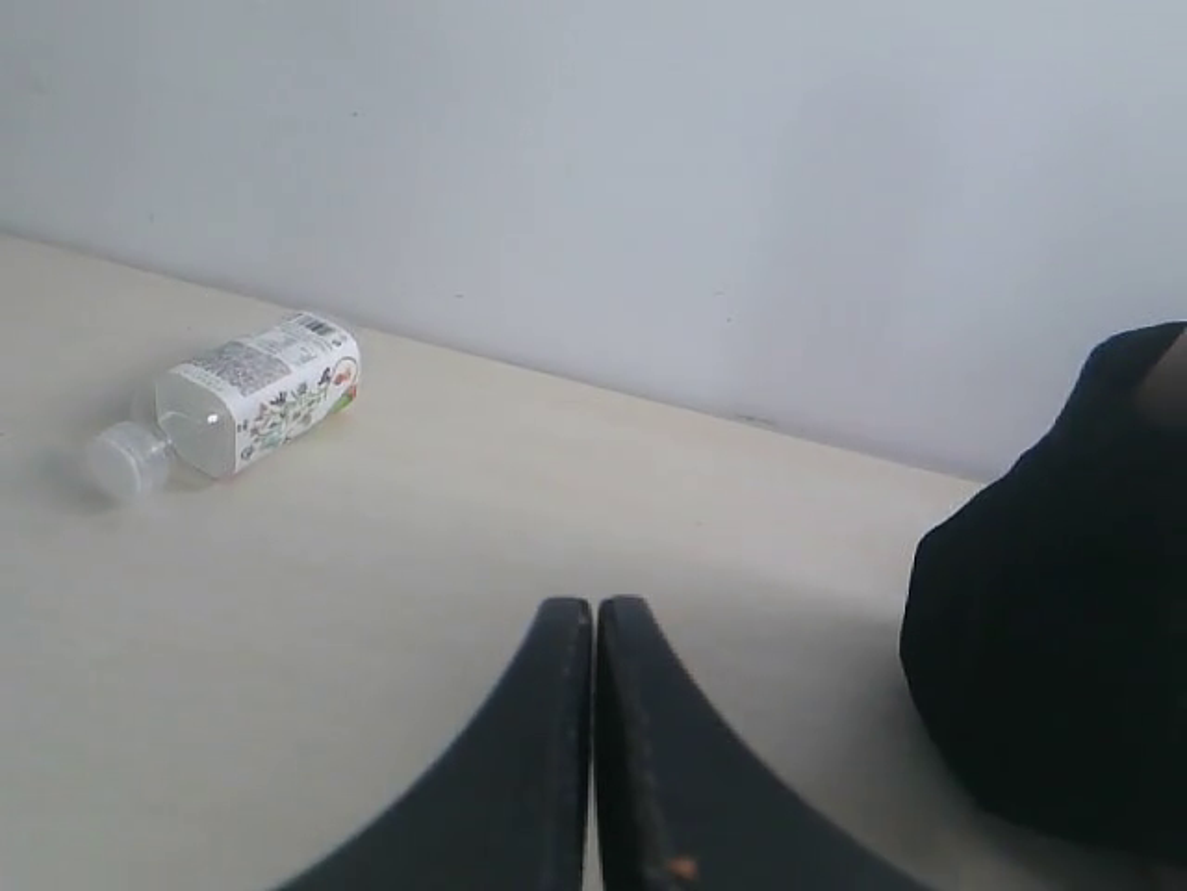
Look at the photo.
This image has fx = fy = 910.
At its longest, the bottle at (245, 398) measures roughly 175 millimeters.
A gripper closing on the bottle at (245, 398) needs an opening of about 69 millimeters.
